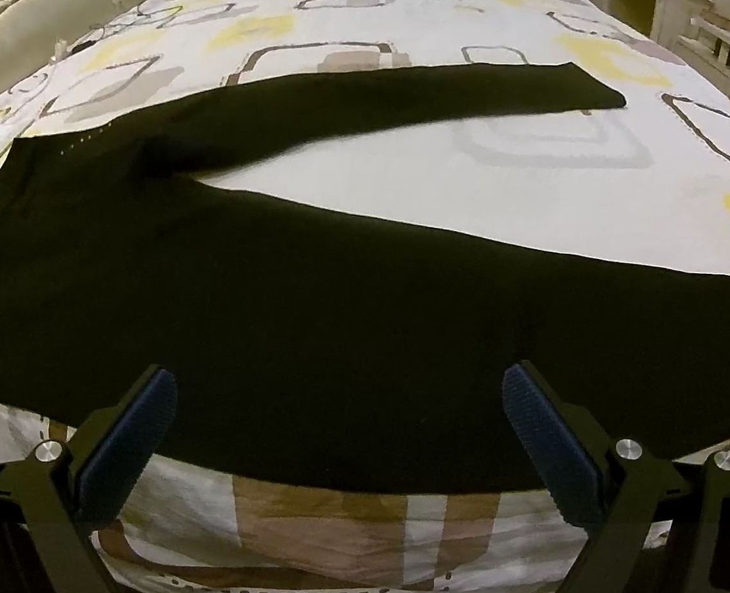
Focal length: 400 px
Q: depth check: pixel x=649, y=351 vs pixel x=65, y=460, which is farther
A: Pixel x=649, y=351
Q: farther from camera: pixel x=444, y=90 than pixel x=305, y=372?
A: Yes
Q: From where this photo was taken, how far away is pixel x=274, y=342? A rough figure will do.
A: 8in
Q: Find the depth of pixel x=460, y=286. A rough figure will do.
A: 9in
Q: Pixel x=305, y=372 to pixel x=274, y=342, how far? A rough figure will do.
A: 1in
Q: Tell me how far into the scene pixel x=177, y=137 sits, measured from the camera. A rough figure will do.
A: 14in
Q: Can you measure pixel x=444, y=90 to pixel x=649, y=351? A rough figure will do.
A: 14in
